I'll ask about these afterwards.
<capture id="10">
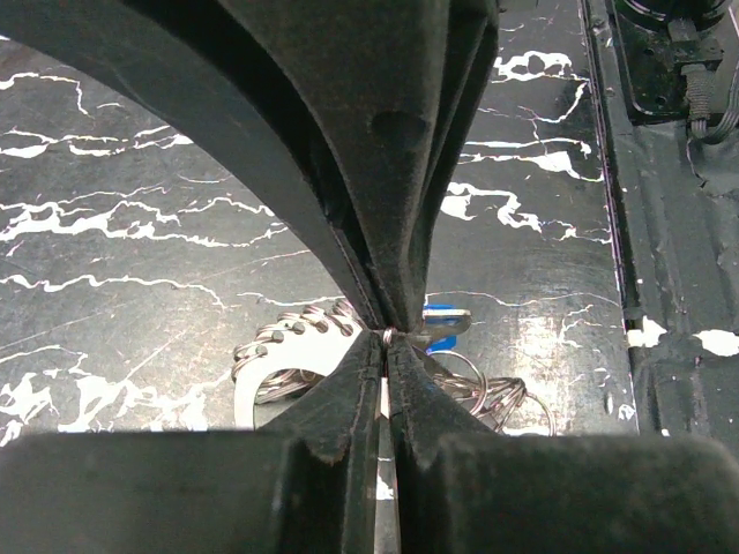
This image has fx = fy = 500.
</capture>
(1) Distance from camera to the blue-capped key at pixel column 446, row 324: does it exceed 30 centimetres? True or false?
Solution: False
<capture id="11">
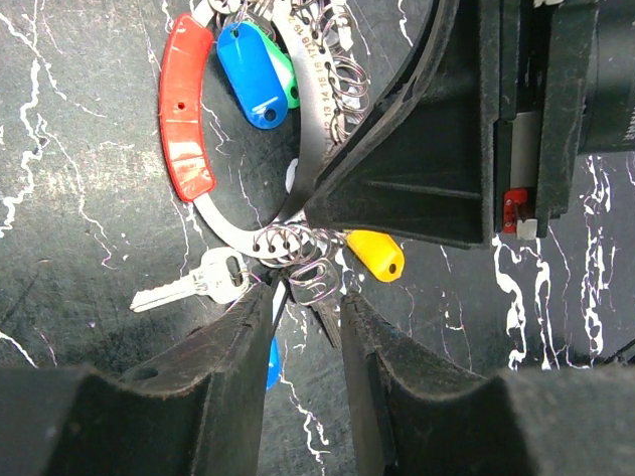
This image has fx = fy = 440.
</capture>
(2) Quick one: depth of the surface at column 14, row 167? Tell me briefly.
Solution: 16.0 centimetres from the camera.
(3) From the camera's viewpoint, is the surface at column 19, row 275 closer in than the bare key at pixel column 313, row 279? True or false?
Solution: True
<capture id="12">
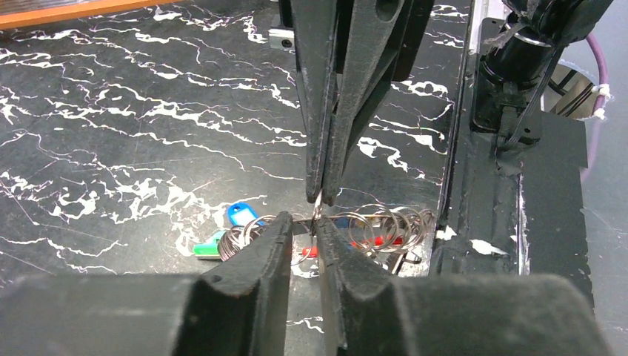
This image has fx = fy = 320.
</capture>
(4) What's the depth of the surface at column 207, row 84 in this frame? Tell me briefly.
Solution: It's roughly 38.4 centimetres from the lens.
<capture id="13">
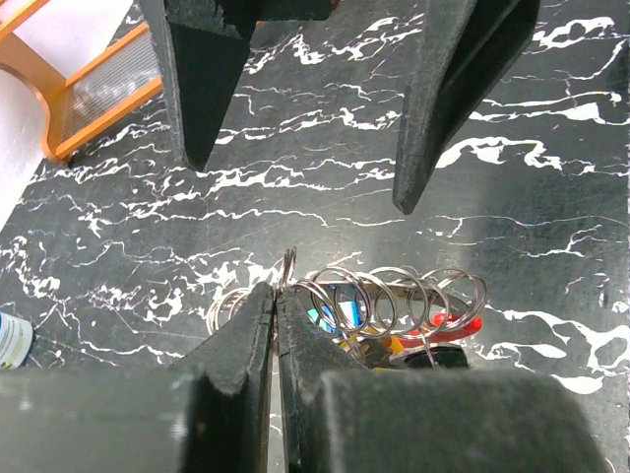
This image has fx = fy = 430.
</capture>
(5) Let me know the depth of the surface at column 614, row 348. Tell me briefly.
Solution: 23.0 centimetres, roughly.
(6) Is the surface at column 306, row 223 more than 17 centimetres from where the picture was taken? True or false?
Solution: True
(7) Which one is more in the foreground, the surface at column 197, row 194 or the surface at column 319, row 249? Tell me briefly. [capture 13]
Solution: The surface at column 319, row 249, I think.
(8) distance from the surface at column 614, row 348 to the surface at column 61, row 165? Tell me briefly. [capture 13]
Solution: It comes to 64.3 centimetres.
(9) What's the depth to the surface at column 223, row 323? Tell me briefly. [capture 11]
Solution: I'd say 10.5 centimetres.
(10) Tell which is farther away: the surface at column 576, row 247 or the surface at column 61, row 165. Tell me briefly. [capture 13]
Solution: The surface at column 61, row 165 is the more distant one.
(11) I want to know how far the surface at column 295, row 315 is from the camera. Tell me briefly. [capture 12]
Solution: About 25.1 centimetres.
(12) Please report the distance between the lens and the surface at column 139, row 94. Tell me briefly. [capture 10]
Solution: Close to 6.8 centimetres.
